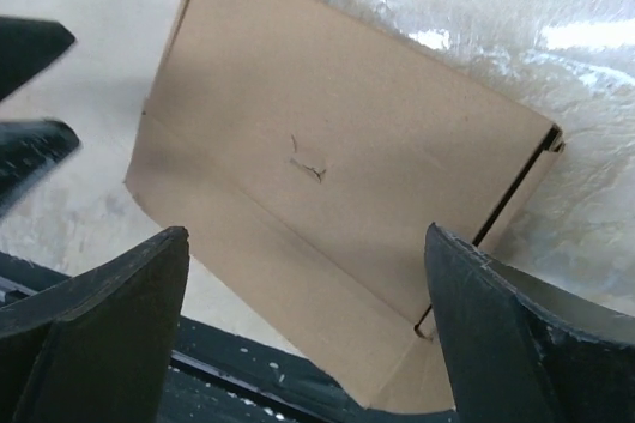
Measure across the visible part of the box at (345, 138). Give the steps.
True size ≈ 13.3 cm
Opposite edges: (258, 313), (395, 40)
Size in pixels = √((395 - 258)² + (313 - 40)²) = 305 px
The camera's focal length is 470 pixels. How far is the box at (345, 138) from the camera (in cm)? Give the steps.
Depth = focal length · true size / size in pixels = 470 · 13.3 / 305 = 20.5 cm
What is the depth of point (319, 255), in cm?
19.9
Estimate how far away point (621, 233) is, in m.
0.19
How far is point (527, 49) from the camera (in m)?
0.20
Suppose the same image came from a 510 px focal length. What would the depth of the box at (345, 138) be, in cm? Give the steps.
Depth = focal length · true size / size in pixels = 510 · 13.3 / 305 = 22.2 cm
